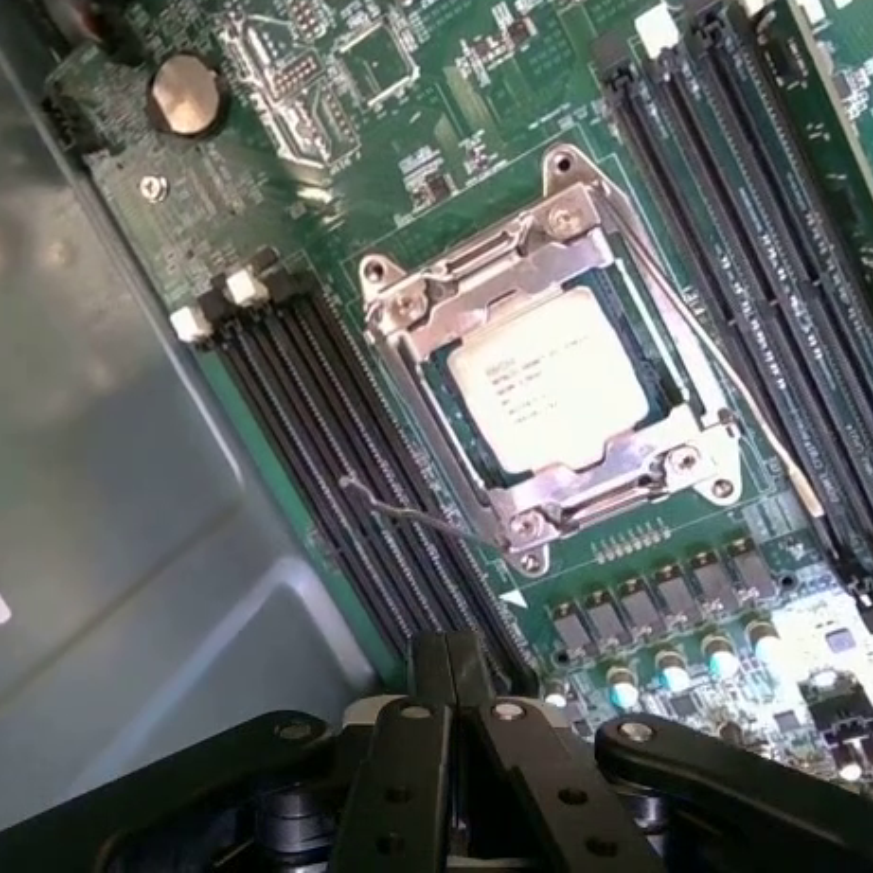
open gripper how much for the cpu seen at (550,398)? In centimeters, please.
The width across the cpu seen at (550,398) works out to 4.3 centimeters.
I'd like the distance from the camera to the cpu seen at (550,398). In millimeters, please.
The distance between the lens and the cpu seen at (550,398) is 195 millimeters.
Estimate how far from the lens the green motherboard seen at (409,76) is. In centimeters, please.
The green motherboard seen at (409,76) appears at a camera distance of 19.0 centimeters.
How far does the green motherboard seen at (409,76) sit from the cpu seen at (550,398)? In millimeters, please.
The distance from the cpu seen at (550,398) to the green motherboard seen at (409,76) is 90 millimeters.
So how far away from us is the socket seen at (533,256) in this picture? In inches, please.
The depth of the socket seen at (533,256) is 7.4 inches.
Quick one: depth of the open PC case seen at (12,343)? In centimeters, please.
In this image, the depth of the open PC case seen at (12,343) is roughly 16.8 centimeters.
